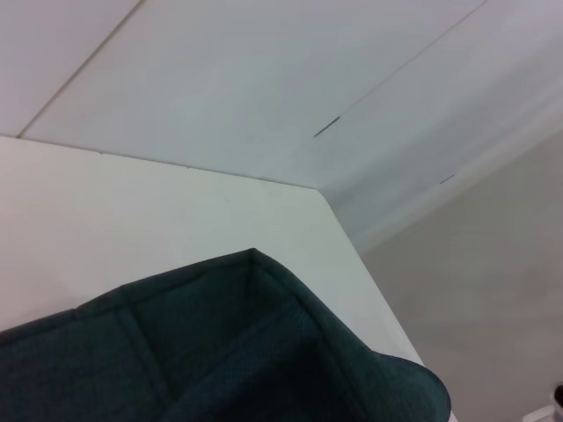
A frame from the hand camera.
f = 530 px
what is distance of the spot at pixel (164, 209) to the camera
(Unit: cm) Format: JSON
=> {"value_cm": 55.4}
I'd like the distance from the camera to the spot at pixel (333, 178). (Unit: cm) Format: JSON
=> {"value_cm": 92.8}
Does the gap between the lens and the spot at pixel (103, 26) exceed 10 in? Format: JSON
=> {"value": true}
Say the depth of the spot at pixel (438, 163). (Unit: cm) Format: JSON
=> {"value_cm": 117.6}
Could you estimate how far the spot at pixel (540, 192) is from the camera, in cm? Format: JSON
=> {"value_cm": 149.2}
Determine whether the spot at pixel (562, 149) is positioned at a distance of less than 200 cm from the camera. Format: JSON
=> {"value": true}
